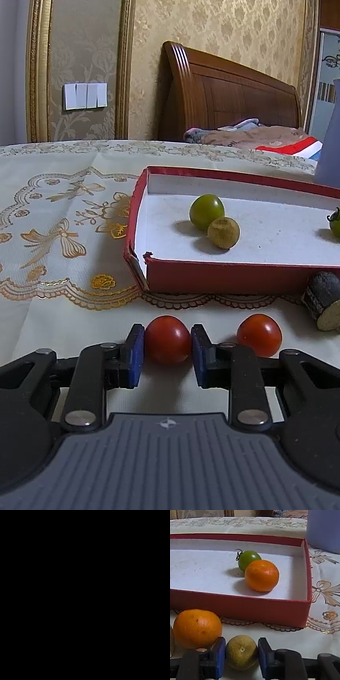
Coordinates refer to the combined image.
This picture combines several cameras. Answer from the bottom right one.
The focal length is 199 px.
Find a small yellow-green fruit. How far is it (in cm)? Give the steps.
Location: (241, 651)
Endpoints: (241, 634), (241, 670)
Span in the image = 670 - 634 = 36 px
True span ≈ 2.5 cm
Depth = focal length · true span / span in the image = 199 · 2.5 / 36 = 13.8 cm
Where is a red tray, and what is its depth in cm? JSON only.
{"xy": [200, 601], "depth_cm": 20.4}
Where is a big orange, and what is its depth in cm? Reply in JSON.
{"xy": [197, 629], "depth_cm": 13.7}
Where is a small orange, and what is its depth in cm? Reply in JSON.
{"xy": [261, 575], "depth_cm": 23.4}
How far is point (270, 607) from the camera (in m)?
0.19
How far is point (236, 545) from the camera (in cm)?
36.0
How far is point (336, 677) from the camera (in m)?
0.07
